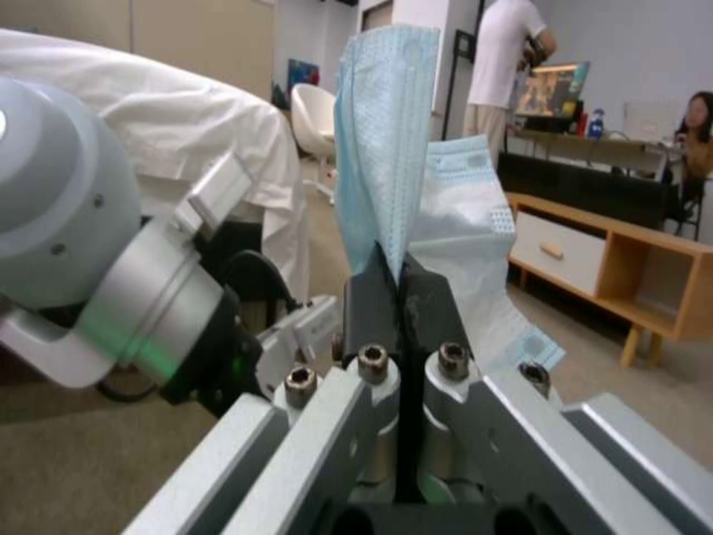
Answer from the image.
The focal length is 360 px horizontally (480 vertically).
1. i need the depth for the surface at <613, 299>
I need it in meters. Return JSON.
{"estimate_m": 1.49}
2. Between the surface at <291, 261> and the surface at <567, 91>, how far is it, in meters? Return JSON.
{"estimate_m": 3.02}
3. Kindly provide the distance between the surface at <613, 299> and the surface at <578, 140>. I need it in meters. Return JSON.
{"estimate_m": 1.74}
